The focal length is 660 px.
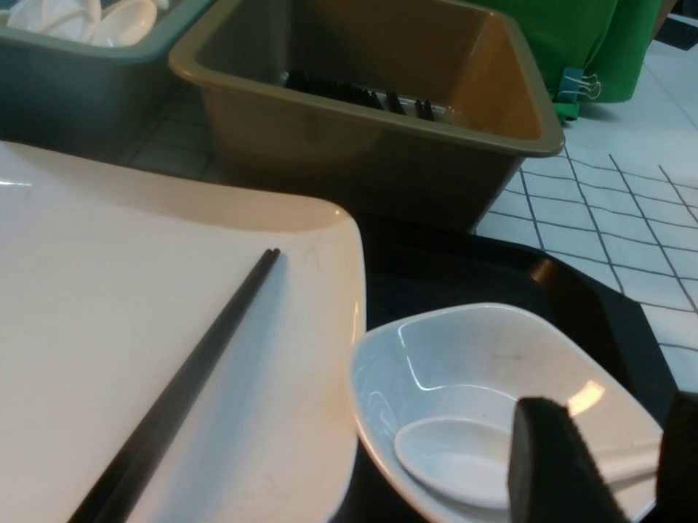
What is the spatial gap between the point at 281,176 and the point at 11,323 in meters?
0.171

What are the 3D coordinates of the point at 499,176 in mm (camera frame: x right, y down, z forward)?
(88, -50, 381)

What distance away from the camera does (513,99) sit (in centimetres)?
47.2

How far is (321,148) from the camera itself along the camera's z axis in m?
0.384

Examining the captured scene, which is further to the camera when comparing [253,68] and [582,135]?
[582,135]

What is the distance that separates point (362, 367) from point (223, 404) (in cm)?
6.4

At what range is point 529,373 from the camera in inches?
12.09

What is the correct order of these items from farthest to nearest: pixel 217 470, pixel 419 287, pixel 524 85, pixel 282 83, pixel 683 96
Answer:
pixel 683 96
pixel 282 83
pixel 524 85
pixel 419 287
pixel 217 470

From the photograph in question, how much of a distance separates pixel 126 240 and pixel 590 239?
1.049ft

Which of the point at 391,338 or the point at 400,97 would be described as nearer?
the point at 391,338

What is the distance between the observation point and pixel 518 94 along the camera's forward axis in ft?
1.534

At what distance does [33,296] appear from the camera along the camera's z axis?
1.063 feet

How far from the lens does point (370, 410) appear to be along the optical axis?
26.4 cm

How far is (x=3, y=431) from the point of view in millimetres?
261

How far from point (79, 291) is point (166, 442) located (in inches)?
4.12

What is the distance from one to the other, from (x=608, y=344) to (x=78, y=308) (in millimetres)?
263

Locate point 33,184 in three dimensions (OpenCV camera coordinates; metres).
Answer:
(-0.175, -0.043, 0.377)

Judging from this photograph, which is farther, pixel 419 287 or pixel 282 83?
pixel 282 83

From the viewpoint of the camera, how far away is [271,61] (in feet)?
1.904

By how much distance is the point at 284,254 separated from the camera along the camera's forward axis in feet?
1.238

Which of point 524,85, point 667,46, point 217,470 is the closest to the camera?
point 217,470

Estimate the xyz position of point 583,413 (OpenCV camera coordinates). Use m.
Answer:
(0.104, 0.067, 0.287)

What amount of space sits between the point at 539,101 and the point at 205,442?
0.298m
